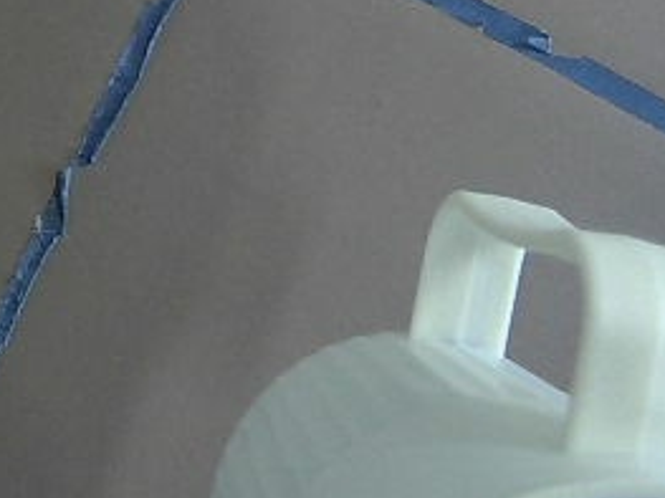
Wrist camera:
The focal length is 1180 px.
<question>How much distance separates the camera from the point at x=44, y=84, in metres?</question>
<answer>~0.353 m</answer>
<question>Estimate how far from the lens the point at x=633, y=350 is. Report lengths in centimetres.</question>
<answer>~18.6 cm</answer>
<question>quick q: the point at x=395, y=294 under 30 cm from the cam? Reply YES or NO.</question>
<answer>NO</answer>
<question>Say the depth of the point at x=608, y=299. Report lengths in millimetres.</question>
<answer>~184 mm</answer>
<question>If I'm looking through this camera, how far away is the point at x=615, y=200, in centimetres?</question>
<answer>~42.3 cm</answer>
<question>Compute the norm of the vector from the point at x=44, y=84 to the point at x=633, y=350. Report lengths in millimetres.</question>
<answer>~223 mm</answer>
